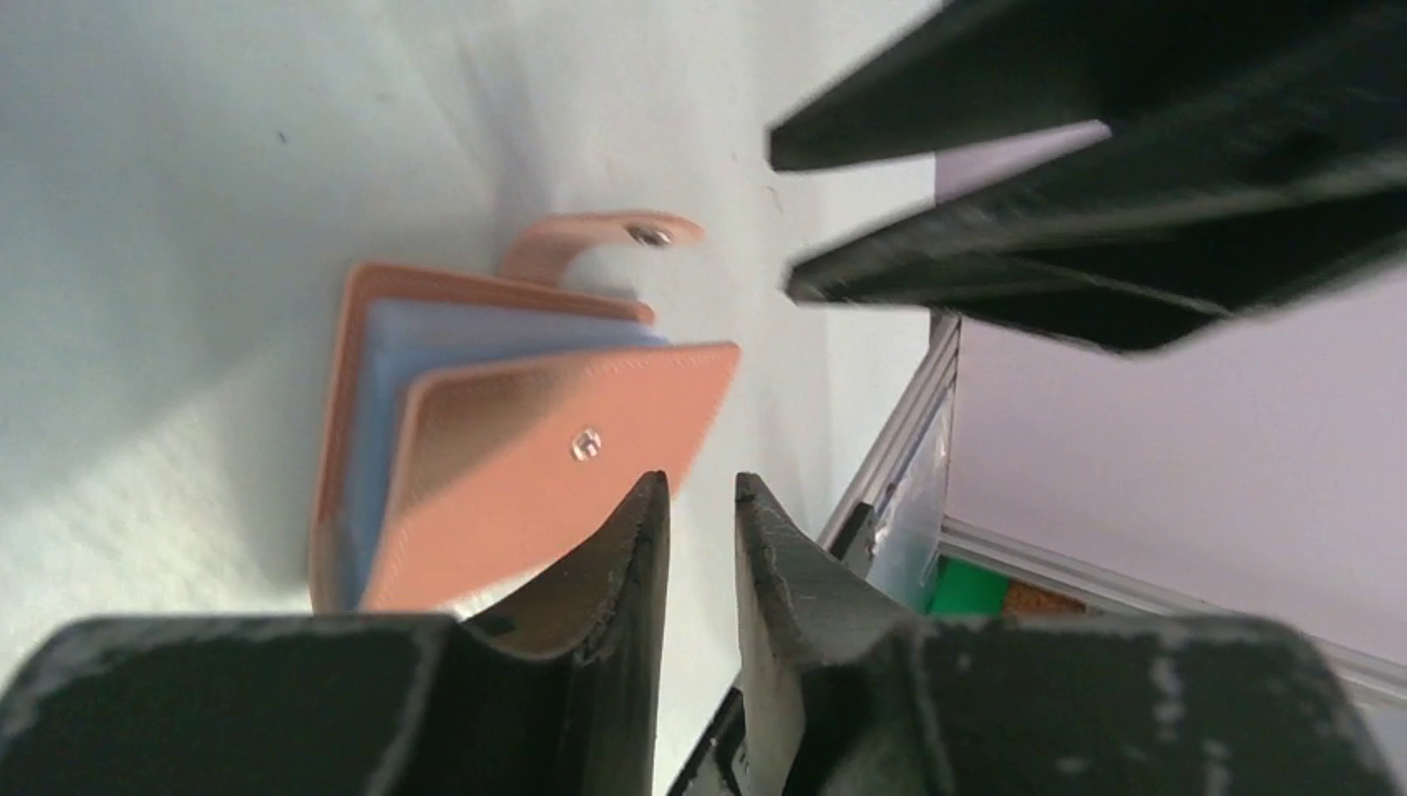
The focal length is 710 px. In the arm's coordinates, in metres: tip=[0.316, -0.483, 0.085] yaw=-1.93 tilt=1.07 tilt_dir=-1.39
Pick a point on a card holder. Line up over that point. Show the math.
Card holder: pixel (515, 397)
Going straight down, the gripper lands at: (557, 439)
Offset right in the picture ≈ -0.011 m
Offset up in the picture ≈ 0.016 m
Picture right, in the arm's axes = (cos(yaw), sin(yaw)) = (cos(-1.93), sin(-1.93)) = (-0.352, -0.936)
Picture up, in the arm's axes = (-sin(yaw), cos(yaw)) = (0.936, -0.352)
Move = offset right * picture right + offset up * picture up = -0.011 * (-0.352, -0.936) + 0.016 * (0.936, -0.352) = (0.019, 0.005) m
Goal = tip + move = (0.316, -0.483) + (0.019, 0.005) = (0.335, -0.478) m
Length of the move = sqrt(0.019^2 + 0.005^2) = 0.01965 m
Lined up to begin with (within 0.02 m)? 0.01965 < 0.02, so yes
